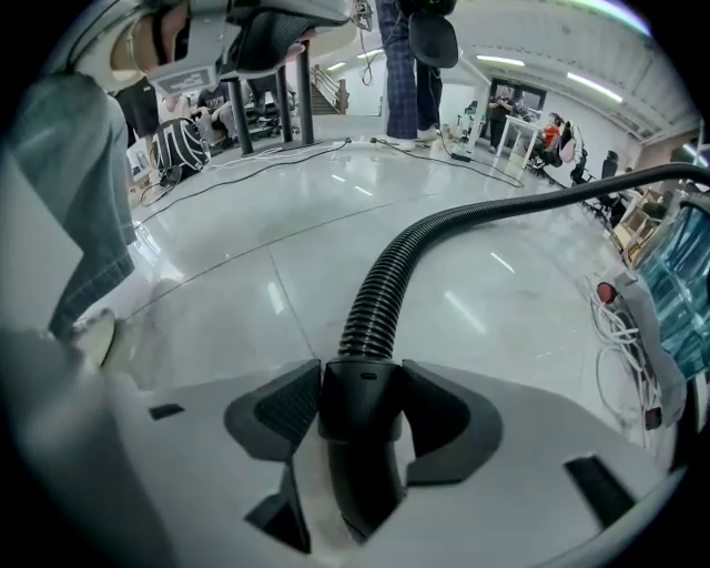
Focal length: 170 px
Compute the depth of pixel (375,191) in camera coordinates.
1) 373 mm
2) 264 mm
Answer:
1
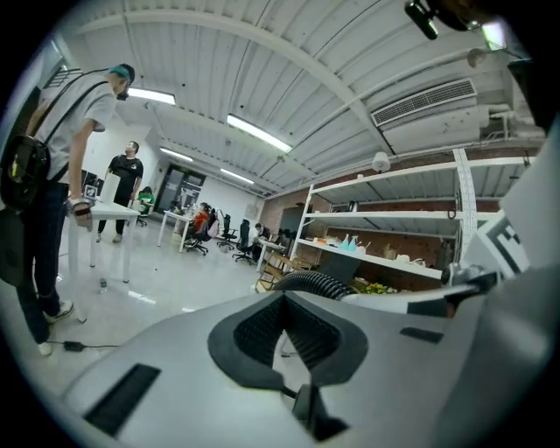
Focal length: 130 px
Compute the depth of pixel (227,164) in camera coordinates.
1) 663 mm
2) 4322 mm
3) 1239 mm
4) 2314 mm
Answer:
2
